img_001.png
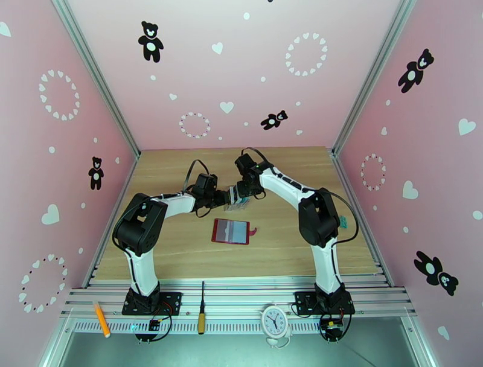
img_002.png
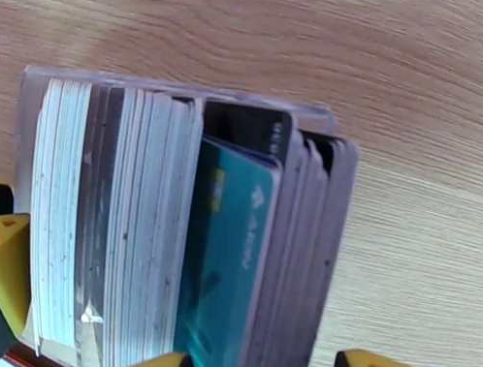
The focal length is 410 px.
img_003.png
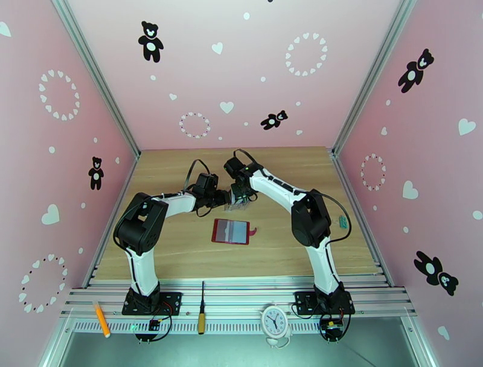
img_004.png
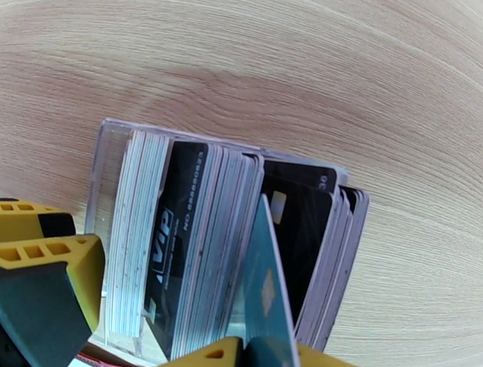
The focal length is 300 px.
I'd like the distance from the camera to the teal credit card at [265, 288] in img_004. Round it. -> around 3 inches
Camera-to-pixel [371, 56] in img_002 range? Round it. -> around 6 inches
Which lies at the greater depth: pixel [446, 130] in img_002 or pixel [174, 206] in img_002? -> pixel [446, 130] in img_002
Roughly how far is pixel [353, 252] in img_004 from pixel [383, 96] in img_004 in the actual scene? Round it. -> around 5 inches
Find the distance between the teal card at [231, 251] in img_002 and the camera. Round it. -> around 4 inches
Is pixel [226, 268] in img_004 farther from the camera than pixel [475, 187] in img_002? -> no
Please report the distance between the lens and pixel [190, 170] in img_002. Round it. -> around 4 inches
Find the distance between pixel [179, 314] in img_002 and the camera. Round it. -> around 4 inches
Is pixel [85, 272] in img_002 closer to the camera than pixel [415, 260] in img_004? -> yes
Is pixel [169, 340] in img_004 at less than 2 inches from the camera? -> no
